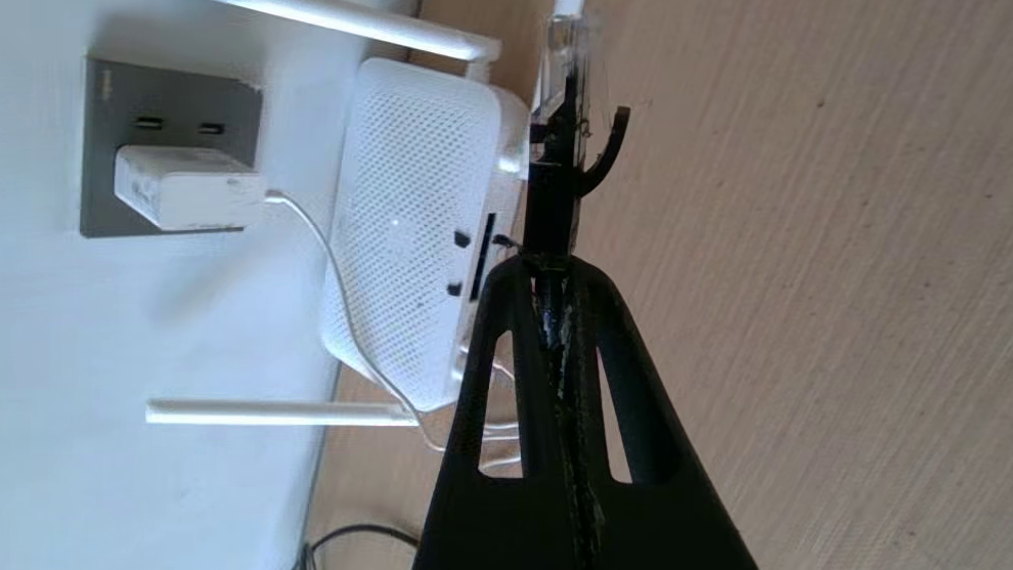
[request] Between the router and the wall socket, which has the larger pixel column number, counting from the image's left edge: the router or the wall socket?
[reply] the router
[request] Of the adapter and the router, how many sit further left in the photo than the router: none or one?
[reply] one
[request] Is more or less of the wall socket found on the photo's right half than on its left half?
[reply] less
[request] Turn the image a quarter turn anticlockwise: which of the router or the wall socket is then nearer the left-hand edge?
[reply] the wall socket
